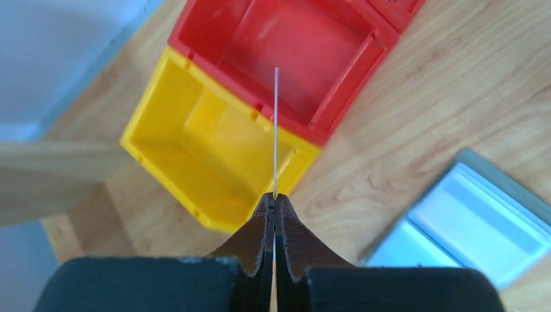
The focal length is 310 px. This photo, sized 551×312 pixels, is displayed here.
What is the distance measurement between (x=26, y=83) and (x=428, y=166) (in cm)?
53.7

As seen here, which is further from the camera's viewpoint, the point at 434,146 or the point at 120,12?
the point at 120,12

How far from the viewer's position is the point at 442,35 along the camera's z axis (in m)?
0.280

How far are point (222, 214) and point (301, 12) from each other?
0.227 meters

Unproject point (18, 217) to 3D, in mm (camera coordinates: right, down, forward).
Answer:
(-345, 82, 410)

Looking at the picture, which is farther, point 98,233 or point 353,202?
point 98,233

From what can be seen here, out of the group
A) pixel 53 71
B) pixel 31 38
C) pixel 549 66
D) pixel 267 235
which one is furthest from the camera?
pixel 53 71

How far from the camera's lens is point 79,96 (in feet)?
1.579

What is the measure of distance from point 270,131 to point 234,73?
0.117 meters

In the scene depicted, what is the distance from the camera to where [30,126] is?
20.54 inches

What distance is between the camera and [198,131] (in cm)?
38.4

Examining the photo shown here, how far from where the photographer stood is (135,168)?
434mm

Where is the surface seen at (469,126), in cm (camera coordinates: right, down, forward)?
(17.4, -2.6, 27.4)

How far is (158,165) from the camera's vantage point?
322 mm

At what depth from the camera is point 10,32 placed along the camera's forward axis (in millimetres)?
367

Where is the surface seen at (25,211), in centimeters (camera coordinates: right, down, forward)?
(-33.3, 7.4, 40.7)

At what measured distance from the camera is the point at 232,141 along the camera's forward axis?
0.368 meters

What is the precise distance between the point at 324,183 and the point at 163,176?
167 millimetres

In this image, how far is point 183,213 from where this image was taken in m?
0.404

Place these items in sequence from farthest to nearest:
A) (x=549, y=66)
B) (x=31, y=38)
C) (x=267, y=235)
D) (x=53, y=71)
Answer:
(x=53, y=71), (x=31, y=38), (x=549, y=66), (x=267, y=235)

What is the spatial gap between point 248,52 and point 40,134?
0.414 metres

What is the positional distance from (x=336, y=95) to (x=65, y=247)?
504 mm

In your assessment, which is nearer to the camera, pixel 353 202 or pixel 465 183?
pixel 465 183
